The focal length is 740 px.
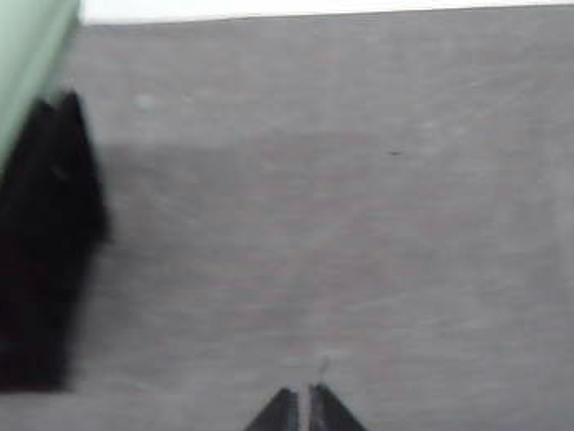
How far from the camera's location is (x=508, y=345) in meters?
0.299

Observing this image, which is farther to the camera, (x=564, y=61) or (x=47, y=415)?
(x=564, y=61)

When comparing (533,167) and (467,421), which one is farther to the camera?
(533,167)

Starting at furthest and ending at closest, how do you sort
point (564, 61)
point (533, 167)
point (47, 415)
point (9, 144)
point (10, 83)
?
point (564, 61), point (533, 167), point (47, 415), point (9, 144), point (10, 83)

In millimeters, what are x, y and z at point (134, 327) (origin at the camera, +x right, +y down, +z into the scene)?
(-66, 48, 321)

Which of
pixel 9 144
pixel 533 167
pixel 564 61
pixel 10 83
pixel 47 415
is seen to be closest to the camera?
pixel 10 83

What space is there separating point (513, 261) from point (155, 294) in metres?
0.166

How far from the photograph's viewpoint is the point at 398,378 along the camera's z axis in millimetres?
286

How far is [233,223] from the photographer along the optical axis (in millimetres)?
388

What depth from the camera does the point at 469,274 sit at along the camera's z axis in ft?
1.113

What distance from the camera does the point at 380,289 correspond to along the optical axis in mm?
334

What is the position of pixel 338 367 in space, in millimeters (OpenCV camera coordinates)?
(21, 60, 293)

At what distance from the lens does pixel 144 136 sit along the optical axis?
482 millimetres

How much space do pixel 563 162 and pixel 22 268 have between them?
300 mm

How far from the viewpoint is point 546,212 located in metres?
0.381

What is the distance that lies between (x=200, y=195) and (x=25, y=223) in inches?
6.04

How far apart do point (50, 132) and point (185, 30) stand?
383mm

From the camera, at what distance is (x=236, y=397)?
11.15 inches

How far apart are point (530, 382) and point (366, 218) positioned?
0.432 feet

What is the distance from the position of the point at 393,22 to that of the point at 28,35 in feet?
1.516

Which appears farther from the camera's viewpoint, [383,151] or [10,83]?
[383,151]

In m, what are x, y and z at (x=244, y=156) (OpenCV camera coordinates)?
(-0.025, -0.036, 0.452)

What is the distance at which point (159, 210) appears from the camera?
0.403 meters
